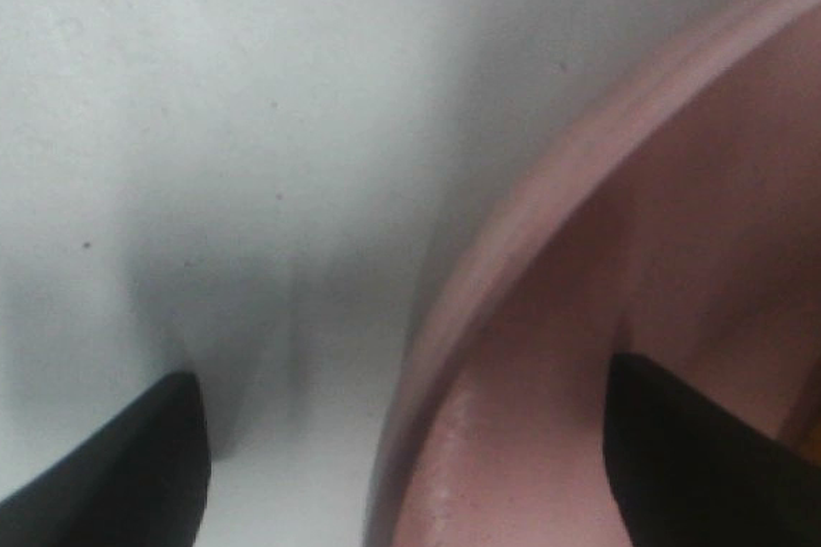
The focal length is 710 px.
Estimate the gripper-frame move that brings the fingertips to the pink plate located at x=504, y=243. Answer in meters. Return JSON. Count left and up and forward as positive.
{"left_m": -0.017, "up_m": 0.032, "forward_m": -0.003}

